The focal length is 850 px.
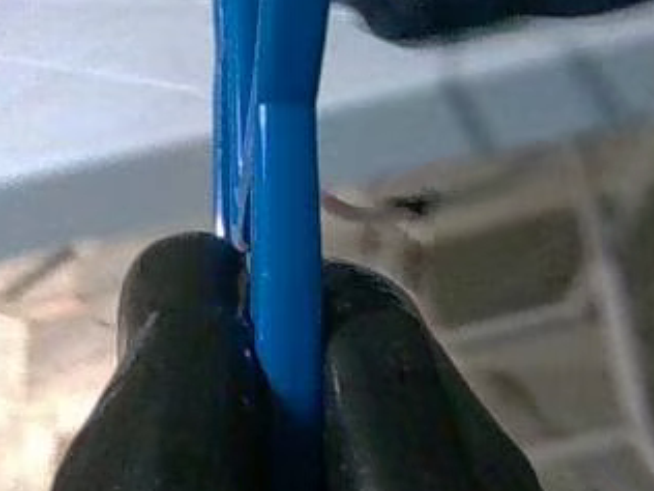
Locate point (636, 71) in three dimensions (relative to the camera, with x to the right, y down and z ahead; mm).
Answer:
(130, -74, 378)

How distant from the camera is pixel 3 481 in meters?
1.176

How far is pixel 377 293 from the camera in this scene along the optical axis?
7.7 cm

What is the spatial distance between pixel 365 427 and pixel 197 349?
0.015m

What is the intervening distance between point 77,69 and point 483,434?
1.500ft

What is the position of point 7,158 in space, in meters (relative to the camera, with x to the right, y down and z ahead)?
(-0.146, -0.040, 0.371)

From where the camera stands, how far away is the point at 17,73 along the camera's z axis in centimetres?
48.9

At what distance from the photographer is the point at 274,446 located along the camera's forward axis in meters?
0.069

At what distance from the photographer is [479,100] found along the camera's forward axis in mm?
371

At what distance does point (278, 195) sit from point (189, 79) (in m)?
0.380

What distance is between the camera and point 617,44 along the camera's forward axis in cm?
37.4

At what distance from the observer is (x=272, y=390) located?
2.75 inches

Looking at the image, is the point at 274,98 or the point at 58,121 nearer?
the point at 274,98

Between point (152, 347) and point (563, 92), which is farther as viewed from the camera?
point (563, 92)

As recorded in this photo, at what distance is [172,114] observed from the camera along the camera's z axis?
40.0cm

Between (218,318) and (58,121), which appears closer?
(218,318)

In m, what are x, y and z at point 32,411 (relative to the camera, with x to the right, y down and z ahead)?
(-0.466, 0.262, 1.290)

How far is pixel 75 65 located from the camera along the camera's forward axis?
0.488 metres

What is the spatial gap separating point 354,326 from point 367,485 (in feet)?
0.050

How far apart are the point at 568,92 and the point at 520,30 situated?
4.2 cm
